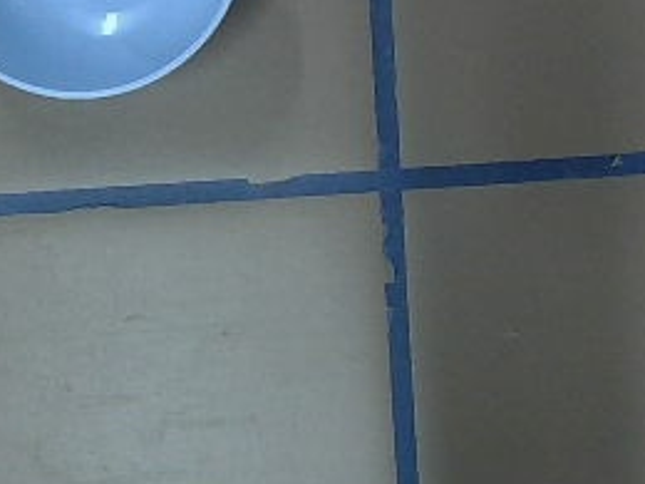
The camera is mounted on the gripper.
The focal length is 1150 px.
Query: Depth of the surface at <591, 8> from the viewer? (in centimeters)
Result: 51.1 cm
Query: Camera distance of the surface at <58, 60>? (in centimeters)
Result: 48.5 cm
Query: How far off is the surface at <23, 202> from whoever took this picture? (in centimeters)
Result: 52.3 cm
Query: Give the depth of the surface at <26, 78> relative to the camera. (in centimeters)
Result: 46.8 cm
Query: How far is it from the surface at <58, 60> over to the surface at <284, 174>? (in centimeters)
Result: 11.0 cm
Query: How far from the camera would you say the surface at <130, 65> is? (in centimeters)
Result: 48.4 cm
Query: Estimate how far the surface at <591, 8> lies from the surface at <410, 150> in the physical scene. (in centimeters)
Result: 10.2 cm
